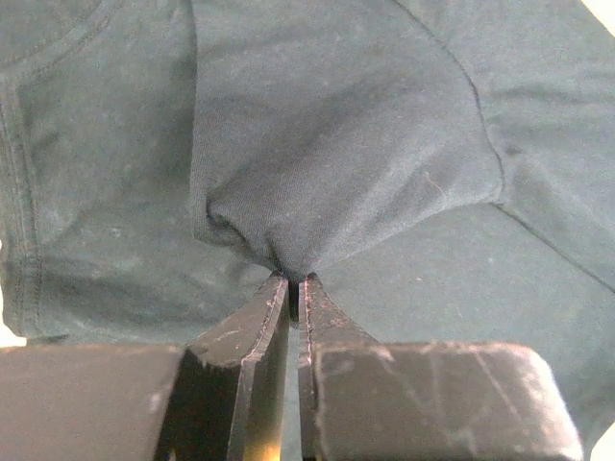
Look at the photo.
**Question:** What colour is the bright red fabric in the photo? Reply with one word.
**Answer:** Grey

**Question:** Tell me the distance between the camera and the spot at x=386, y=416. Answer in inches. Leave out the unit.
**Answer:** 1.2

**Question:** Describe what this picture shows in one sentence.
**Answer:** A gripper is pinching a fold of a dark grey garment that is spread over a pale surface.

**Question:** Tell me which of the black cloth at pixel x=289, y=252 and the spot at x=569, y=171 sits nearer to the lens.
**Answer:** black cloth at pixel x=289, y=252

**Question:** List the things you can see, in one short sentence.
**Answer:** I can see a dark garment, the two jaws of a gripper and bits of a pale surface.

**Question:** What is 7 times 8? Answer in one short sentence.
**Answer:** Seven times eight is 56.

